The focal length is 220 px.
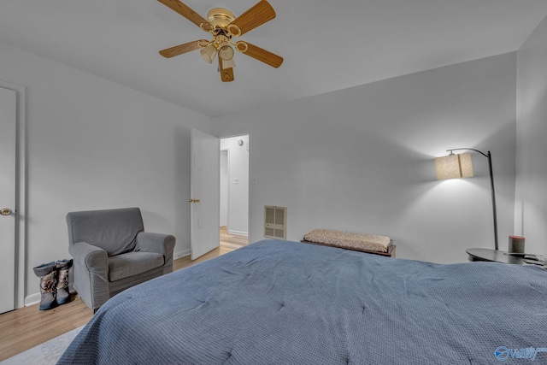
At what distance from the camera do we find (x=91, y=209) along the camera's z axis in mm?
2611

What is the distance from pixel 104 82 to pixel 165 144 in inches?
41.1

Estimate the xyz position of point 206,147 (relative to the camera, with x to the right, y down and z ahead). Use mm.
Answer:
(-1182, -617, 3805)

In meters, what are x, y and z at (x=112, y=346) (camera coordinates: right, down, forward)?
(-0.63, 0.64, 0.84)

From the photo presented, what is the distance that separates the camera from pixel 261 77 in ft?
8.64

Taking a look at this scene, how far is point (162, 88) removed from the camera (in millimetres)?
2975

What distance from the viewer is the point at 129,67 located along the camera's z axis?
8.08 feet

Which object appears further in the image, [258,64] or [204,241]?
[204,241]

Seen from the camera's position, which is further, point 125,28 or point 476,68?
point 476,68

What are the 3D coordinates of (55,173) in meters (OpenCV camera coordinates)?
(-2.37, -0.10, 2.35)

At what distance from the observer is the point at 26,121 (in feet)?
7.14

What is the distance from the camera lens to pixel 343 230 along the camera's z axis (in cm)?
295

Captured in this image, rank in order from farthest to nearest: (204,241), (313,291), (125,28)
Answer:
(204,241) > (125,28) > (313,291)

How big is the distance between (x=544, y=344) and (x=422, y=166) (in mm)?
2213

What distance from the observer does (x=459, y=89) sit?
2.32 m

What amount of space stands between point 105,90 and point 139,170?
108 centimetres

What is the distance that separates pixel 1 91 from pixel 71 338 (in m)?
2.32

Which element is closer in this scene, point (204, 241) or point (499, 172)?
point (499, 172)

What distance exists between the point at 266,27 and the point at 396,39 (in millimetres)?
1180

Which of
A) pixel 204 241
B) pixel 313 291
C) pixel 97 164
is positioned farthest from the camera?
pixel 204 241

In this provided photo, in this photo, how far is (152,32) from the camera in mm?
1886

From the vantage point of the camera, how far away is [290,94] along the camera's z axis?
10.3ft

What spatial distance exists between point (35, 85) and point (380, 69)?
3.70 m
